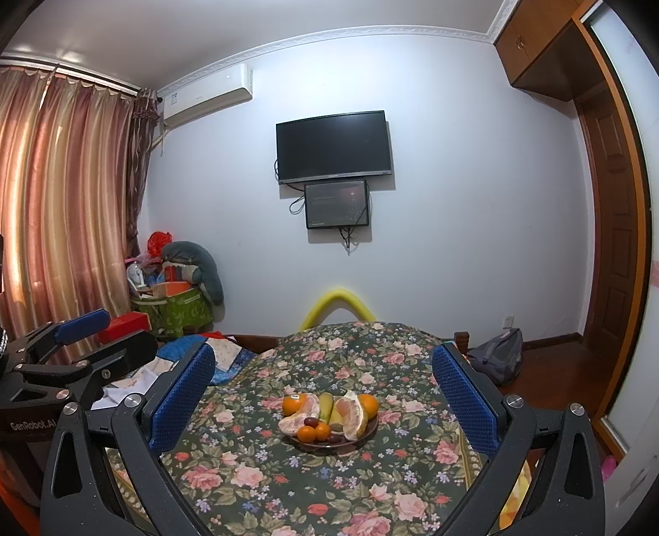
> In this photo, does the spot at pixel (123,149) lie less than 3 m from the point the shot was taken from? Return JSON.
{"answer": true}
> What's the distance from my viewpoint to the spot at pixel (122,236), in m? A rough figure will do. Return JSON.
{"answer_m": 1.6}
> Estimate how far from the lens the spot at pixel (289,95) is. (in m) A rough figure will do. Return JSON.
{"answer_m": 1.6}
